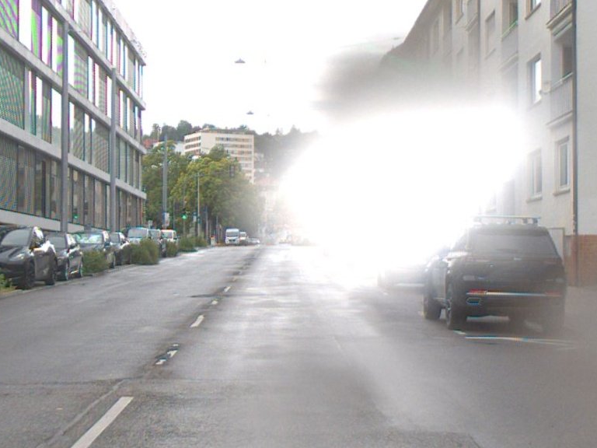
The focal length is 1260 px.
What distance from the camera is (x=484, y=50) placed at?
48.2m

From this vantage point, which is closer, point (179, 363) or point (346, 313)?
point (179, 363)

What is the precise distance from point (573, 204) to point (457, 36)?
23.4 m

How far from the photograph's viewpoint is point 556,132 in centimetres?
3565

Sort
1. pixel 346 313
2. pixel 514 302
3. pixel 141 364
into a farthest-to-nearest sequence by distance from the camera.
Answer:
pixel 346 313
pixel 514 302
pixel 141 364

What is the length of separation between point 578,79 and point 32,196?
33.0 metres

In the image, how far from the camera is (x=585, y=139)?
32.9 meters

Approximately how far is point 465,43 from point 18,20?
65.4 ft

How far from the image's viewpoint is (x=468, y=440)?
10.3 m

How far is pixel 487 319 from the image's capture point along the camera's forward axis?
21499mm

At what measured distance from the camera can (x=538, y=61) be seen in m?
38.7

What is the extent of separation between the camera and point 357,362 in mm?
16237

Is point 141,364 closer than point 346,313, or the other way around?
point 141,364

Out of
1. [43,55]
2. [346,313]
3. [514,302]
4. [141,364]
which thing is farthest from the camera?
[43,55]

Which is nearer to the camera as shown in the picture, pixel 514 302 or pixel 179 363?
pixel 179 363

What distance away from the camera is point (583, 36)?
32.9 meters

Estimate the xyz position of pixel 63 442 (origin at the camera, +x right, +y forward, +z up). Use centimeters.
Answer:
(-187, 993, -166)

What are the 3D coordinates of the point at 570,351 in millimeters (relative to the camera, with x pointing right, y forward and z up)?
(4037, 18660, -1798)

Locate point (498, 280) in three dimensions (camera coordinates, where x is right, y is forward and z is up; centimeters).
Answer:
(331, 2079, -89)

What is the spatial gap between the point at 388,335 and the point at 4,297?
40.6ft

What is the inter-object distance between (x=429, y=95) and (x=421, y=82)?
1718 millimetres

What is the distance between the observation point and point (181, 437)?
33.8 ft

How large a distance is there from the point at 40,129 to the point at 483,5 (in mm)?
23394
